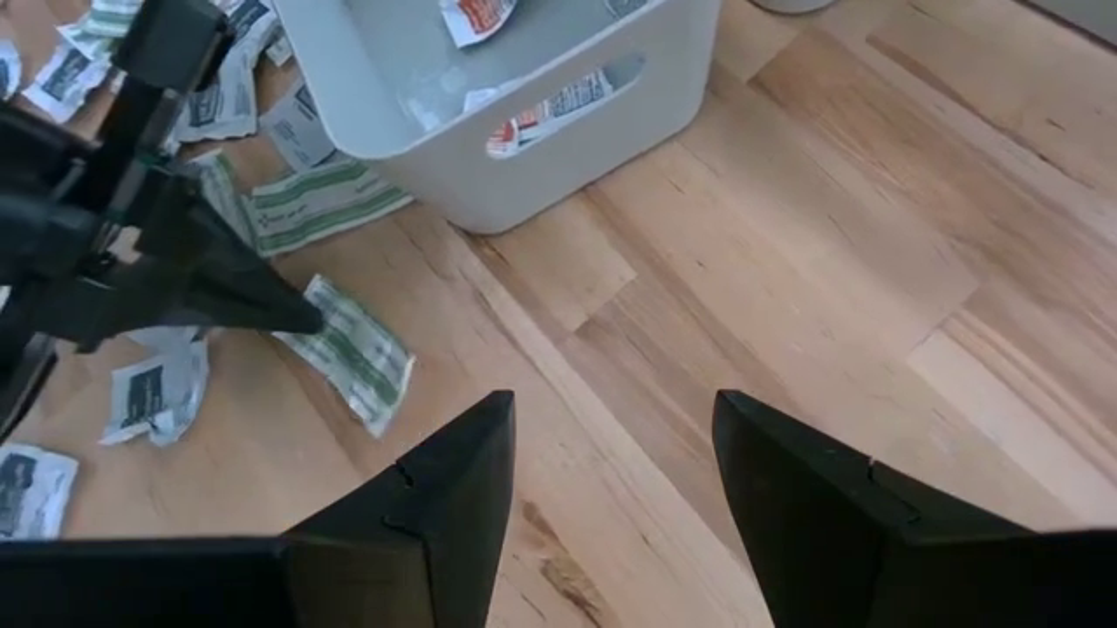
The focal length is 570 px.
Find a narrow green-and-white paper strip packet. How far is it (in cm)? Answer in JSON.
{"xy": [358, 354], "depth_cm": 23.9}
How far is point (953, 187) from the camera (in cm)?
20.5
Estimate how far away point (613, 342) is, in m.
0.219
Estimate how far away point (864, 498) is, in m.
0.064
